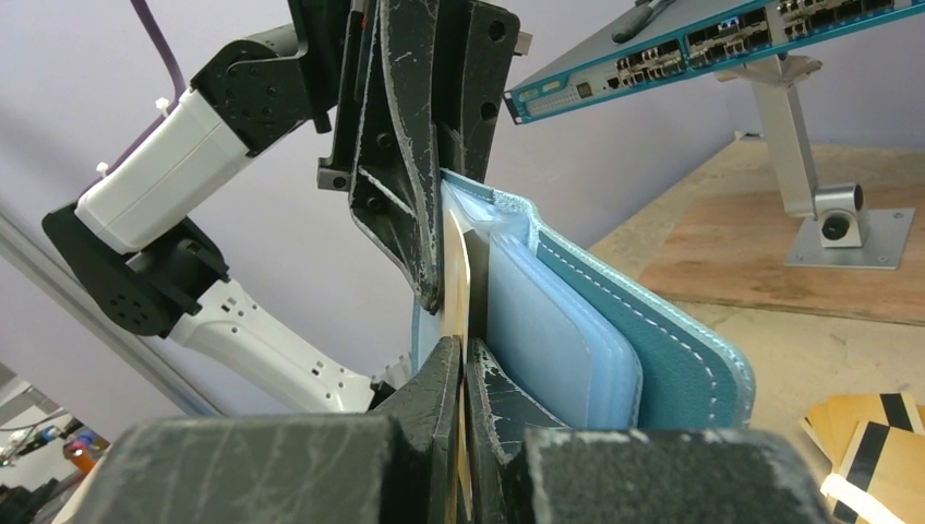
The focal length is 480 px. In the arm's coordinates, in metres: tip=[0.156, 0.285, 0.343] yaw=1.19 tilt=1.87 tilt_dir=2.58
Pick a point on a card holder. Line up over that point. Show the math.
Card holder: at (698, 377)
Going straight down, the gripper lands at: (465, 352)
Error right in the image: about 0.055 m
Error up in the image: about -0.053 m
Image right, in the arm's axes = (cos(yaw), sin(yaw)) = (cos(1.19), sin(1.19)) = (0.372, 0.928)
Image up, in the arm's axes = (-sin(yaw), cos(yaw)) = (-0.928, 0.372)
Move = error right * image right + error up * image up = 0.055 * (0.372, 0.928) + (-0.053) * (-0.928, 0.372) = (0.070, 0.031) m
New position = tip + move = (0.156, 0.285) + (0.070, 0.031) = (0.226, 0.316) m
Length of the move = sqrt(0.070^2 + 0.031^2) = 0.077 m
Lined up before the move (within 0.02 m)? 0.077 >= 0.02, so no
